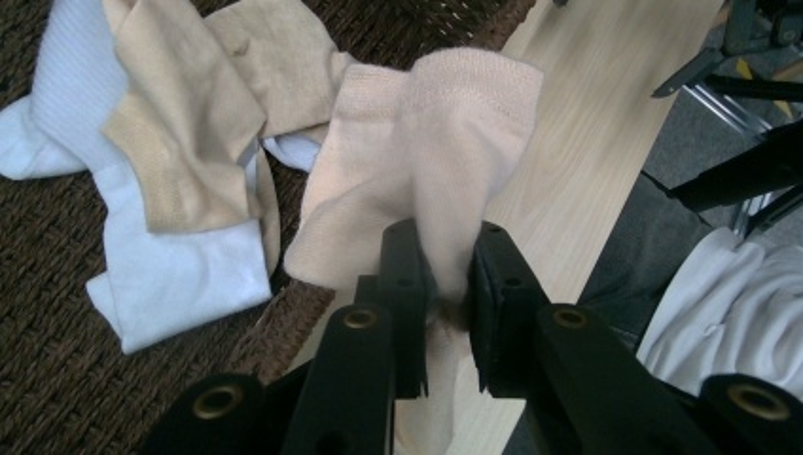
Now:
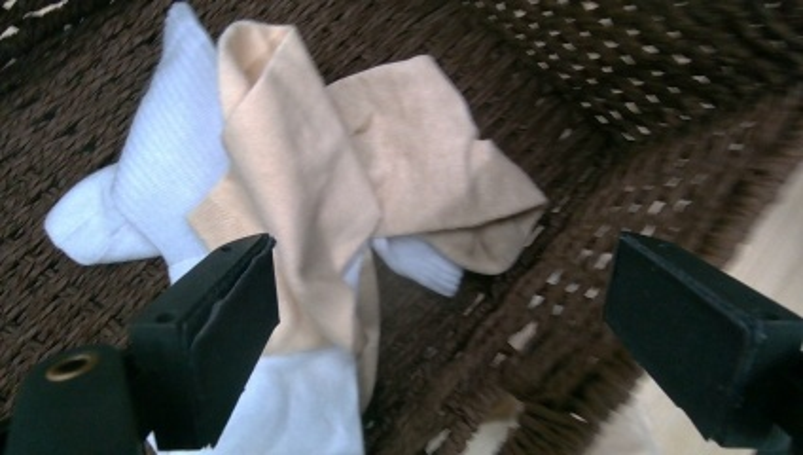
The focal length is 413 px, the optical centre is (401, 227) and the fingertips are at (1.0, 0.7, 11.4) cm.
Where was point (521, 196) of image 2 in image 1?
[376, 92]
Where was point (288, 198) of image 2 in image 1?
[176, 95]
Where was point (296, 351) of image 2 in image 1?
[210, 228]
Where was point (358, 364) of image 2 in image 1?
[264, 237]
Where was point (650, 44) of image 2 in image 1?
out of view
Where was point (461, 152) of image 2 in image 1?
[321, 61]
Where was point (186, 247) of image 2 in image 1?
[106, 156]
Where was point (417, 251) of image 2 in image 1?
[301, 146]
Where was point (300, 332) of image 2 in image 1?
[210, 212]
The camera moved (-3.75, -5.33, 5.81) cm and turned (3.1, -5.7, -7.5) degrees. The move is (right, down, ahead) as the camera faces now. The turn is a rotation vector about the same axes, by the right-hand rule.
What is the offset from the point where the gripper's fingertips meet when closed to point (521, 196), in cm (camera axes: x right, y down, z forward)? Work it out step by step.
In image 1: (376, 92)
Lens distortion: small
With the camera's turn undone = (376, 92) rotated by (-3.1, 5.7, 7.5) degrees = (433, 117)
Disparity in x = 433 - 521 = -88 px
Pixels from centre = 433 - 401 = 32 px
Depth = (focal length × move right - pixels from centre × move ahead) / disparity = (413 × (-3.75) - 32 × 5.81) / (-88) = (-1548.75 - 185.92) / (-88) = -1734.67 / (-88) = 19.7 cm
Right of the camera = (x - centre x) × depth / focal length = (521 - 401) × 19.7 / 413 = 5.7 cm
Down from the camera = (y - centre y) × depth / focal length = (196 - 227) × 19.7 / 413 = -1.5 cm
Offset = (right, down, depth) - fingertips = (5.7, -1.5, 19.7) - (1.0, 0.7, 11.4) = (4.7, -2.2, 8.3) cm
Would closing now pinch that exact spot? no
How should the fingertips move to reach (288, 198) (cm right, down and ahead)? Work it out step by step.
In image 1: (176, 95)
Lens distortion: small
With the camera's turn undone = (176, 95) rotated by (-3.1, 5.7, 7.5) degrees = (246, 101)
Disparity in y = 101 - 198 = -97 px
Pixels from centre = 101 - 227 = -126 px
Depth = (focal length × move down - pixels from centre × move ahead) / disparity = (413 × (-5.33) - (-126) × 5.81) / (-97) = (-2201.29 - (-732.06)) / (-97) = -1469.23 / (-97) = 15.1 cm
Right of the camera = (x - centre x) × depth / focal length = (288 - 401) × 15.1 / 413 = -4.1 cm
Down from the camera = (y - centre y) × depth / focal length = (198 - 227) × 15.1 / 413 = -1.1 cm
Offset = (right, down, depth) - fingertips = (-4.1, -1.1, 15.1) - (1.0, 0.7, 11.4) = (-5.1, -1.8, 3.7) cm
Would closing now pinch that exact spot? no
